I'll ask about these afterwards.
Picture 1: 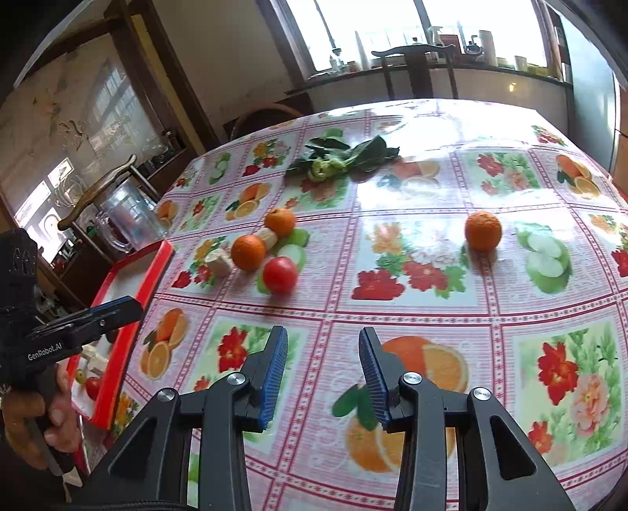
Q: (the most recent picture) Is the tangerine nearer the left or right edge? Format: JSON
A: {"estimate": "right"}
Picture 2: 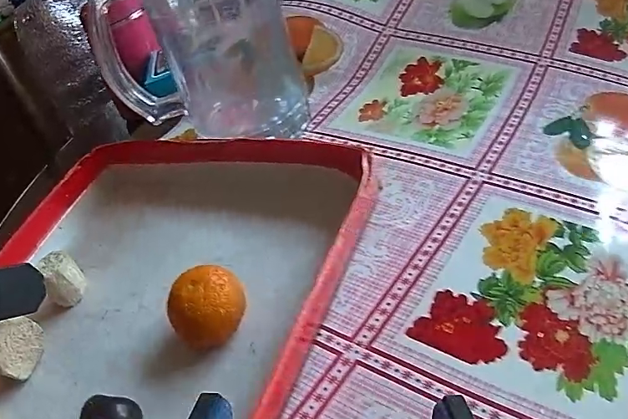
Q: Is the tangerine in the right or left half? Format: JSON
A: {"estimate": "left"}
